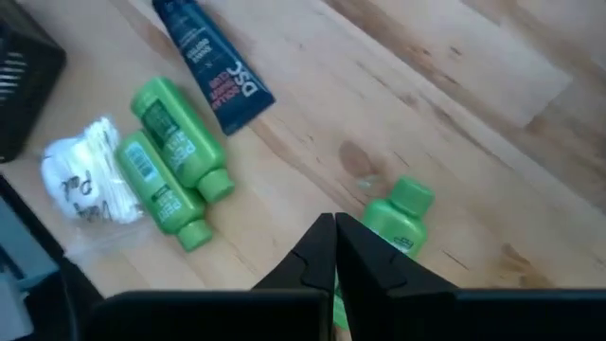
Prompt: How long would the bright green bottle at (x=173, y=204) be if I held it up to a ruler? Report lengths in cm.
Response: Around 9.8 cm long.

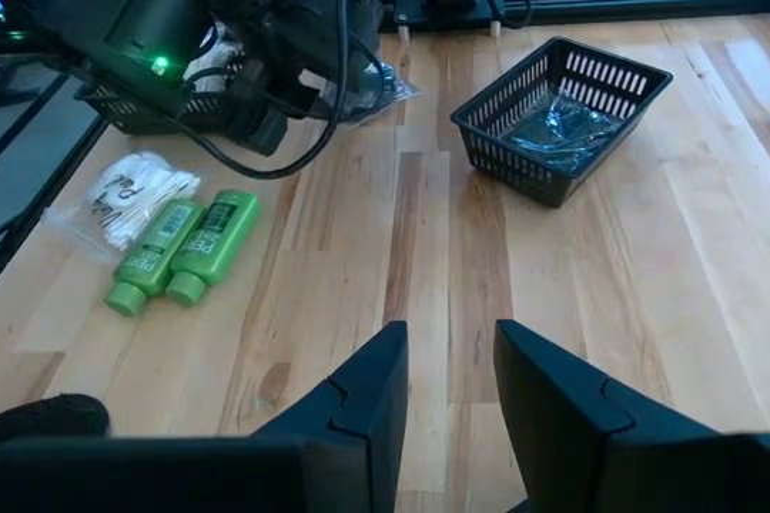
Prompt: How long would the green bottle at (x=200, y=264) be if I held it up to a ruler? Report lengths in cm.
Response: Around 10.0 cm long.

